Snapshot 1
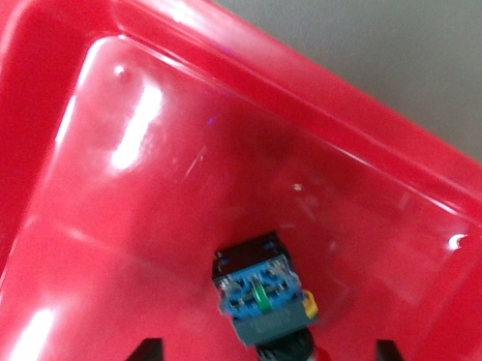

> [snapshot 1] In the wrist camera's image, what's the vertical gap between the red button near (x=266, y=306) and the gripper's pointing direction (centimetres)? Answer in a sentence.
For the arm to point straight at the red button near (x=266, y=306), its up/down shift in the gripper's own frame is 2.0cm up.
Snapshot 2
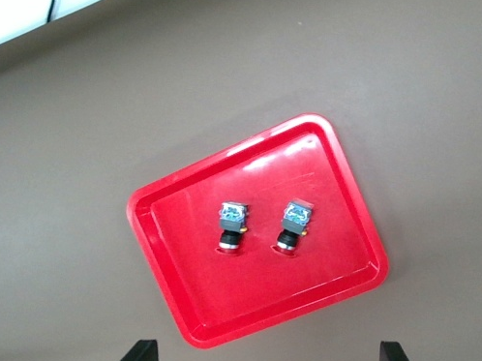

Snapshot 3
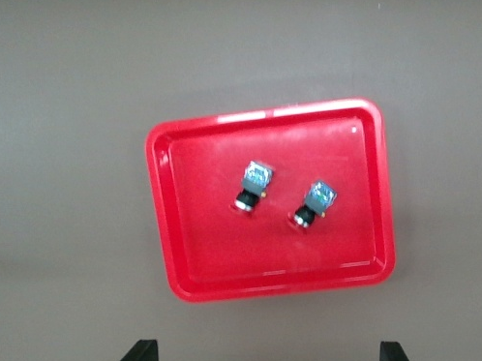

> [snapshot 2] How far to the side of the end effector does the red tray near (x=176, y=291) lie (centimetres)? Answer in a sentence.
Taken left-right from the claw, the red tray near (x=176, y=291) is located 17.1cm left.
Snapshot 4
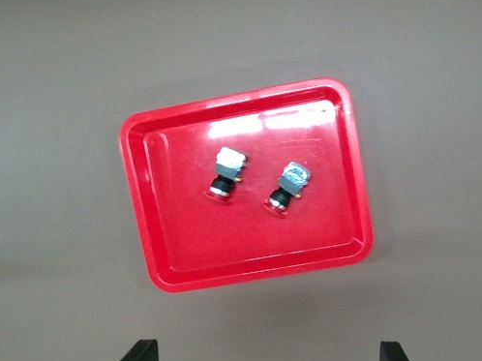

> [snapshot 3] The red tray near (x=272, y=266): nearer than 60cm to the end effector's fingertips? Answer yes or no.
Yes
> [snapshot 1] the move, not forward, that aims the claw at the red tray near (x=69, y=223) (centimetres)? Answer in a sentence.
The in-plane displacement between the gripper axis and the red tray near (x=69, y=223) amounts to 8.9cm left and 5.5cm up.
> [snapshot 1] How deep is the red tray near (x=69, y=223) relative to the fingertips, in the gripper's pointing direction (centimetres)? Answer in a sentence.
Along the gripper's pointing direction, the red tray near (x=69, y=223) lies ahead of the fingertips by 0.5cm.
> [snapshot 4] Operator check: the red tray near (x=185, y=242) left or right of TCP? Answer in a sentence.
Relative to the end effector, the red tray near (x=185, y=242) falls on the left.
